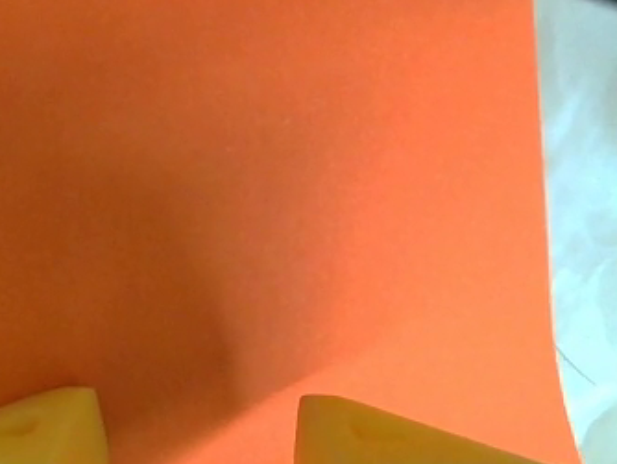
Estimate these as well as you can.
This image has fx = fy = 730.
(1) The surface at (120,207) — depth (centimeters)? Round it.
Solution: Approximately 9 cm.
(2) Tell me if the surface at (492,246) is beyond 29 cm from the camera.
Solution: no
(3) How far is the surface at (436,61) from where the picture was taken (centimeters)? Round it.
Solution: Looks like 10 cm.
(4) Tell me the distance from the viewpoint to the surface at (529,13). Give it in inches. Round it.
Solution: That's 4 in.
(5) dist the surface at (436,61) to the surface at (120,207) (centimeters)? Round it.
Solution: It's about 5 cm.
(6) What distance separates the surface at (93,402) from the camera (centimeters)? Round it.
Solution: 9 cm or so.
